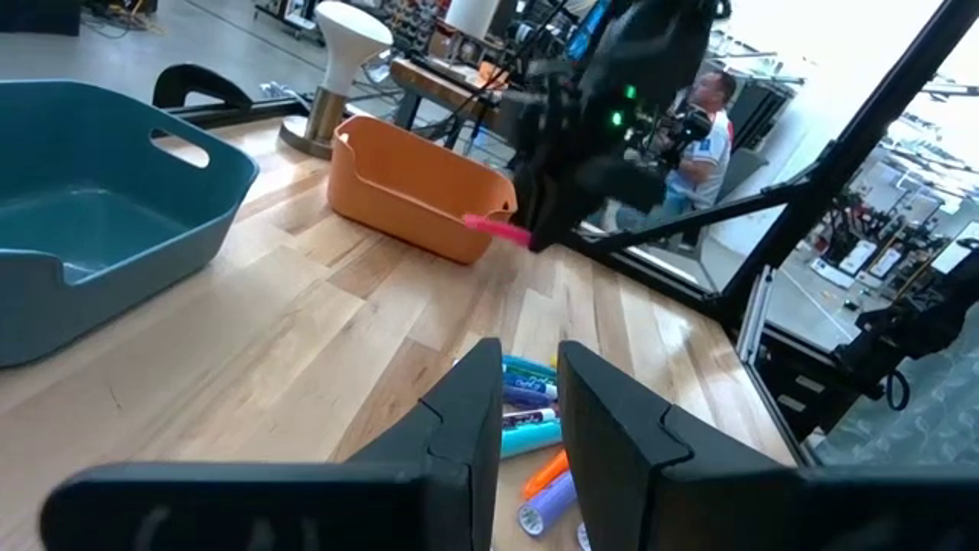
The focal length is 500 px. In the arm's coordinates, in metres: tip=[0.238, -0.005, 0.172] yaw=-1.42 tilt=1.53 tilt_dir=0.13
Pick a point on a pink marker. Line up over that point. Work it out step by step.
Pink marker: at (497, 228)
Going straight down, the gripper lands: below the picture
Gap right in the picture ≈ 0.027 m
Gap up in the picture ≈ 0.363 m
Picture right, in the arm's axes = (cos(yaw), sin(yaw)) = (cos(-1.42), sin(-1.42)) = (0.150, -0.989)
Picture up, in the arm's axes = (-sin(yaw), cos(yaw)) = (0.989, 0.150)
Move = gap right × picture right + gap up × picture up = 0.027 × (0.150, -0.989) + 0.363 × (0.989, 0.150) = (0.363, 0.028) m
Goal = tip + move = (0.238, -0.005) + (0.363, 0.028) = (0.601, 0.023) m
Distance to move = √(0.363² + 0.028²) = 0.364 m
Lined up before the move (within 0.02 m)? 0.364 ≥ 0.02, so no
